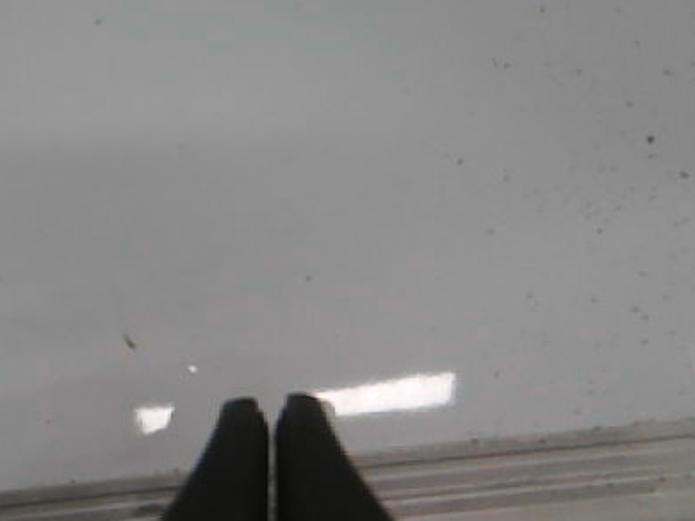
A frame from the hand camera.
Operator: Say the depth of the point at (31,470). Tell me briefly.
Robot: It's roughly 172 mm from the lens.
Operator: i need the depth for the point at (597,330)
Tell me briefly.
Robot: Approximately 190 mm.
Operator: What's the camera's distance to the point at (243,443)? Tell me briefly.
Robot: Approximately 98 mm.
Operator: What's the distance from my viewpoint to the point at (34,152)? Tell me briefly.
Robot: Approximately 176 mm.
